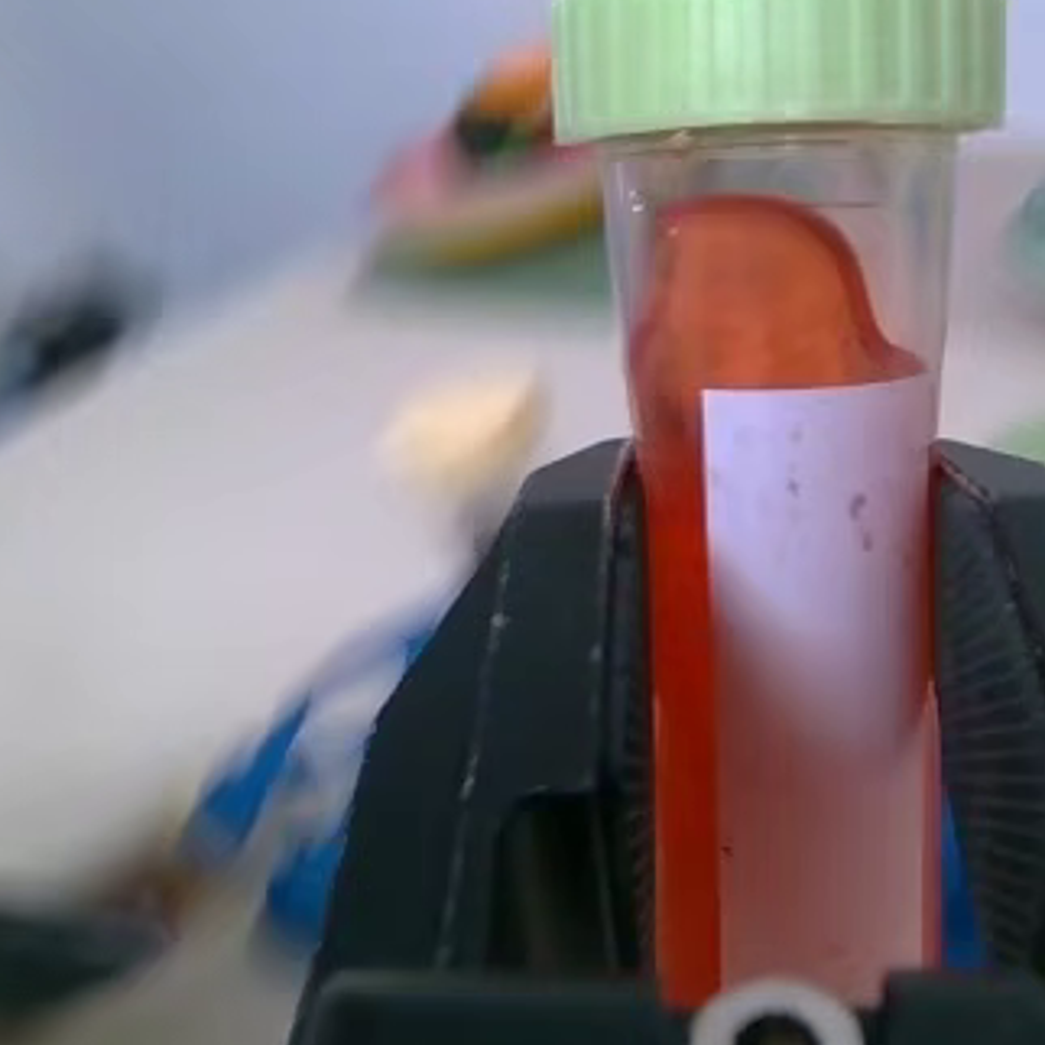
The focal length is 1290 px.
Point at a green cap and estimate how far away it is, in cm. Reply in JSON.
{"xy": [735, 34], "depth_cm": 8.0}
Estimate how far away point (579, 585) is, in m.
0.079
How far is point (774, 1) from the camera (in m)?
0.079
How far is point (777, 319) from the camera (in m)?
0.089
